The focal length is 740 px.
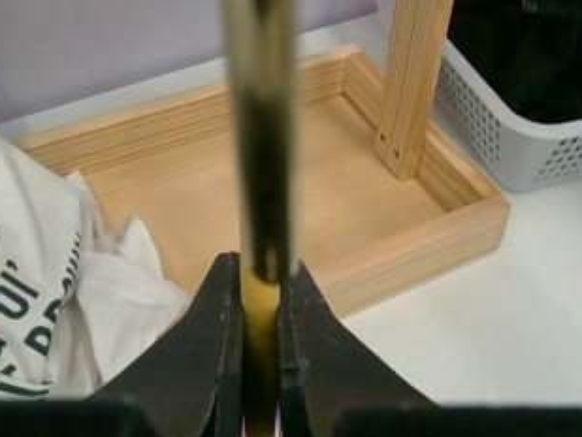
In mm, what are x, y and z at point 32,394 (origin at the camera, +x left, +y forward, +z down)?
(139, 396, 95)

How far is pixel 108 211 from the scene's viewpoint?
599mm

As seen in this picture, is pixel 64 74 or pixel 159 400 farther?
pixel 64 74

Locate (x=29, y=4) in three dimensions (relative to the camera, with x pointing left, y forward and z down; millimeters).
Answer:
(225, 616, -184)

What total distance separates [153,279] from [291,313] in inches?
14.41

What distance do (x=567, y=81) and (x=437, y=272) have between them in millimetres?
200

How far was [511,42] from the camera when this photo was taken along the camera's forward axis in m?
0.607

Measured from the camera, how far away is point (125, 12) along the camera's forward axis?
67.0 centimetres

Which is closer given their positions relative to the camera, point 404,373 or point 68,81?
point 404,373

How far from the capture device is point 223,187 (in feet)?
2.041

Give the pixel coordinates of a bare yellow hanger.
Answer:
(249, 6)

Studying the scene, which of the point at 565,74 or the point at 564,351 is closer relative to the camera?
the point at 564,351

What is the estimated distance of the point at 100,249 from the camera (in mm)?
473

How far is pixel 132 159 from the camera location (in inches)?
25.06

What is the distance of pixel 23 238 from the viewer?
0.423 m

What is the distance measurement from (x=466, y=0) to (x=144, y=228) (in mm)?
352

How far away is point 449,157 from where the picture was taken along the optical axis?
588mm

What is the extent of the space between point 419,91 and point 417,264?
133 millimetres

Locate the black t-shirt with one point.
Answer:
[543, 34]
